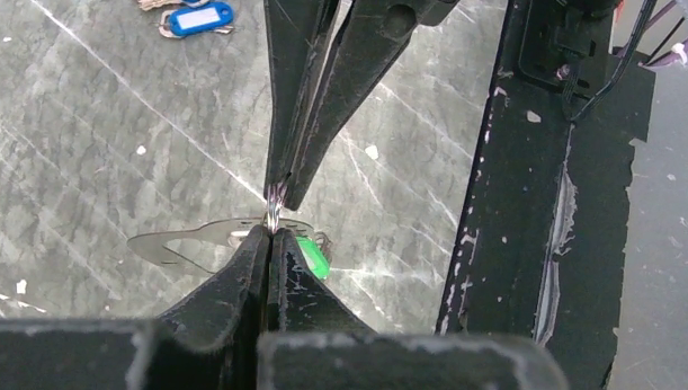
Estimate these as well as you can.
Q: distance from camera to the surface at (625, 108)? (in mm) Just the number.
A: 396
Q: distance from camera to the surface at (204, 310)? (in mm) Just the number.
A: 82
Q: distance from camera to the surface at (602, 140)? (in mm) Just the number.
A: 384
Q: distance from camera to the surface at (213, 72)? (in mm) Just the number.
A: 343
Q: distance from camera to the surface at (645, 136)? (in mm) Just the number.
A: 393
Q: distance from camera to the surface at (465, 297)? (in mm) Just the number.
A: 332
